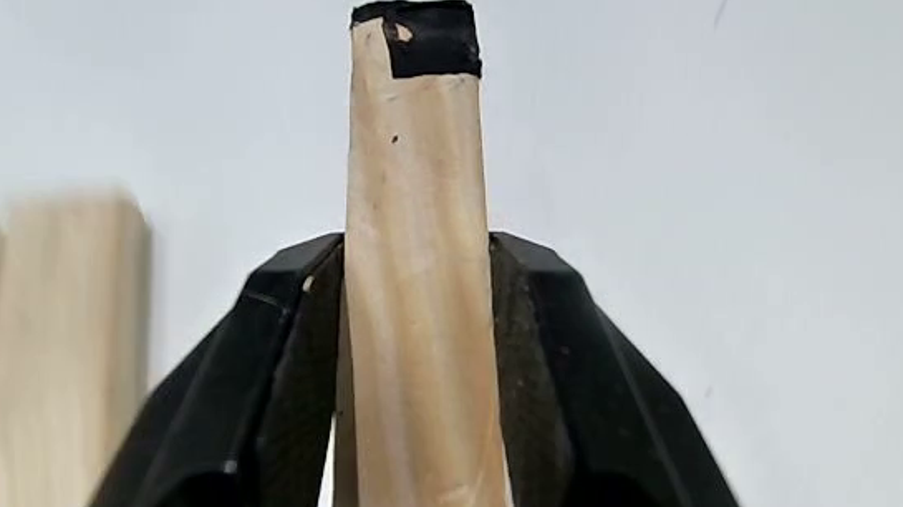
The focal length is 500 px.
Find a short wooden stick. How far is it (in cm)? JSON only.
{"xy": [413, 153], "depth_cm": 9.9}
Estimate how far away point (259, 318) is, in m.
0.068
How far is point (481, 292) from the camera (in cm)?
9.0
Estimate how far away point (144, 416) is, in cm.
5.9
